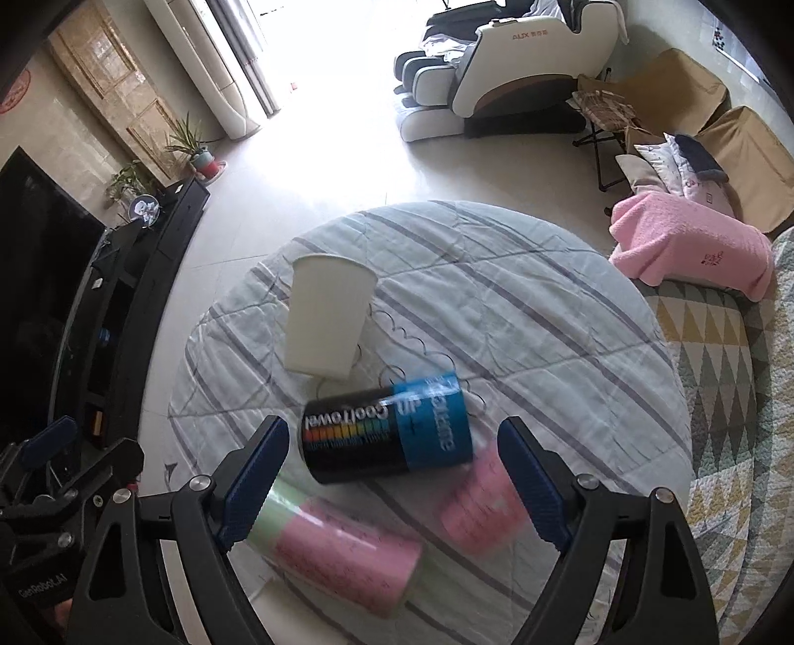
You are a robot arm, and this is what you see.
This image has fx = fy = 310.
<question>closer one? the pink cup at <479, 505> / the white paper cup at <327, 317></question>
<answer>the pink cup</answer>
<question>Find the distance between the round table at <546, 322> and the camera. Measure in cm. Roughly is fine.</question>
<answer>24 centimeters</answer>
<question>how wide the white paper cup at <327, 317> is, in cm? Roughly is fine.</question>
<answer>6 centimeters</answer>
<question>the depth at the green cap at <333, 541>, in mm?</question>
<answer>160 millimeters</answer>
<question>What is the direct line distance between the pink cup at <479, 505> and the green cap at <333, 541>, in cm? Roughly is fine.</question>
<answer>9 centimeters</answer>
